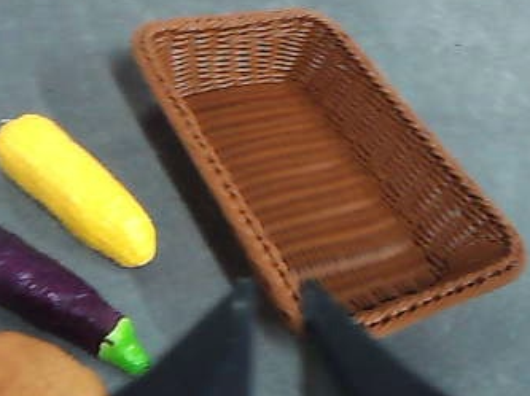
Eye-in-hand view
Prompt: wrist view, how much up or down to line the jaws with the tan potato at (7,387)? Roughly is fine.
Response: Down 143 mm.

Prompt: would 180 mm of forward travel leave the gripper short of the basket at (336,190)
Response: Yes.

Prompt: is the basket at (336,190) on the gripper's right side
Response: Yes.

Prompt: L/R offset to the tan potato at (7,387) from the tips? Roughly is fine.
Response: Left 123 mm.

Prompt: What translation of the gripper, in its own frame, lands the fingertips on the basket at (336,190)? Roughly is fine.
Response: Right 48 mm; down 152 mm; forward 412 mm.

